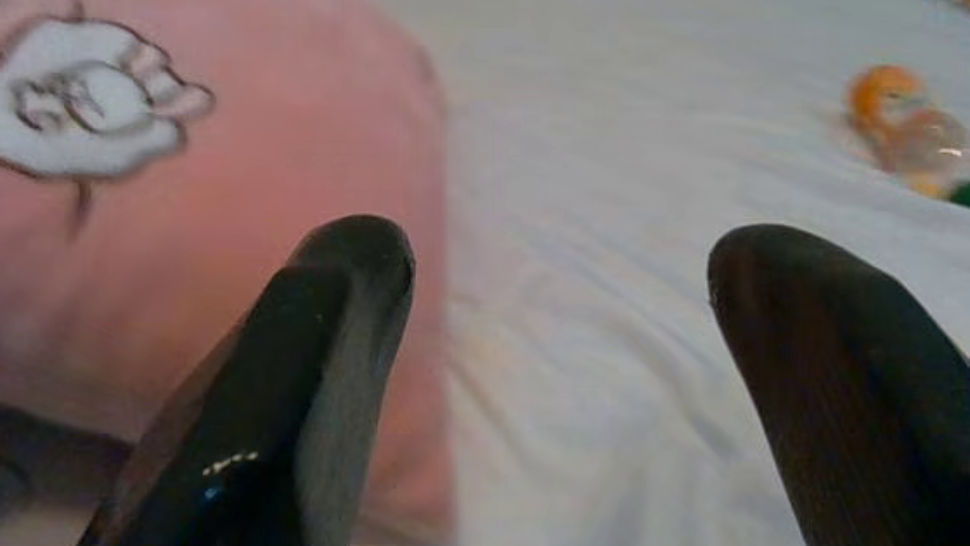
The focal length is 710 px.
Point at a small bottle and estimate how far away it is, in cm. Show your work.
Position in the image: (920, 144)
Edge pixels: (897, 175), (957, 120)
Size in pixels = √((957 − 897)² + (175 − 120)²) = 81 px
Physical size ≈ 6.4 cm
Distance from the camera = focal length × physical size / size in pixels = 710 × 6.4 / 81 = 56.1 cm
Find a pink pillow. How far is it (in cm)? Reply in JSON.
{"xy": [182, 101], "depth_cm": 27.4}
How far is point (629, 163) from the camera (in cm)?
56.0
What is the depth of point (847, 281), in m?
0.08
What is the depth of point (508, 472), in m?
0.32
